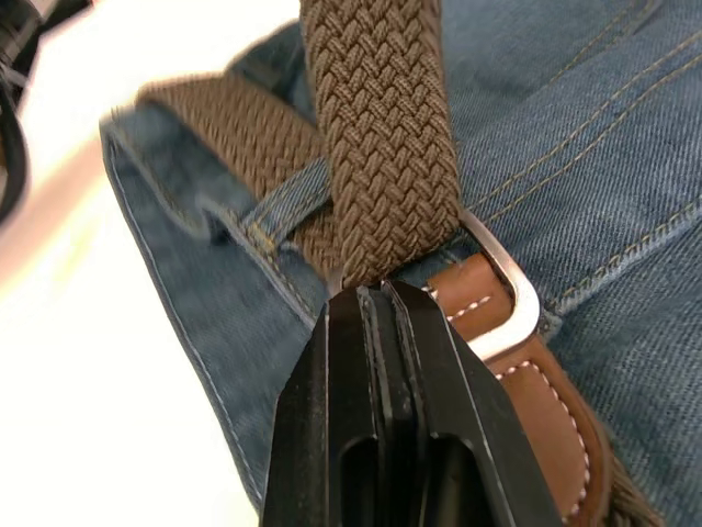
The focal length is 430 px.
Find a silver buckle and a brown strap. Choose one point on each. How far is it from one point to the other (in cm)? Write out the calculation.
Silver buckle: at (508, 335), depth: about 8.3 cm
Brown strap: at (374, 59), depth: about 8.9 cm
Difference across the image: about 6.2 cm
Depth difference = 8.9 - 8.3 = 0.6 cm
Straight-line distance = sqrt(difference across the image^2 + depth difference^2) = sqrt(6.2^2 + 0.6^2) = 6.2 cm
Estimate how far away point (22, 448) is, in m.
0.16
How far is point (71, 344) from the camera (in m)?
0.18
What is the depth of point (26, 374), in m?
0.18
